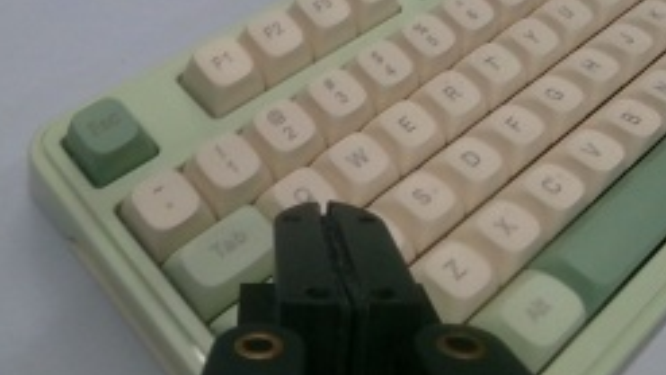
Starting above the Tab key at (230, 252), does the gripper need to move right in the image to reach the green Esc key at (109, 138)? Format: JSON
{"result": "no"}
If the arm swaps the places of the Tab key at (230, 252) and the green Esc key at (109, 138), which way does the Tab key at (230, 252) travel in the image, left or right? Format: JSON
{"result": "left"}
